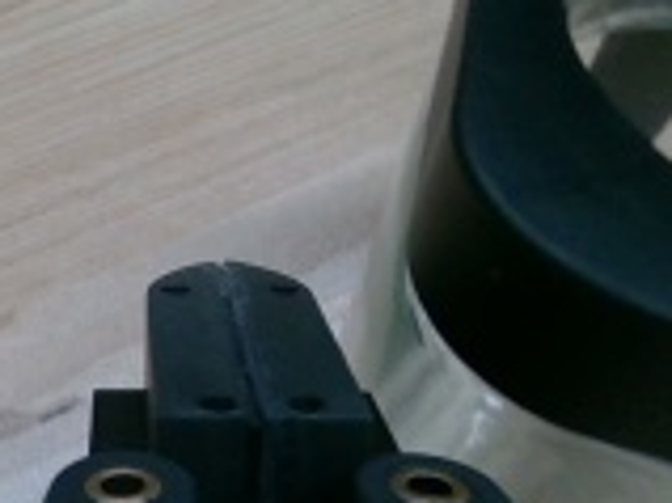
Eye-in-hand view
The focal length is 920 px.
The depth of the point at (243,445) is 83 mm.
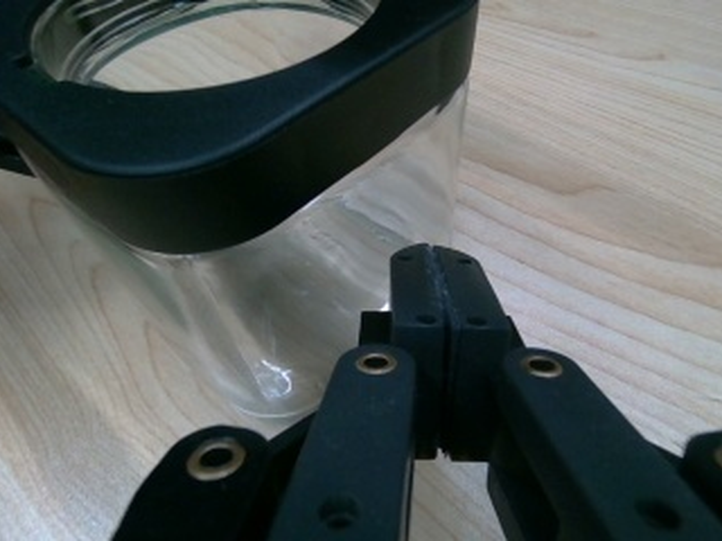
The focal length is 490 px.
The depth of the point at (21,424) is 132 mm.
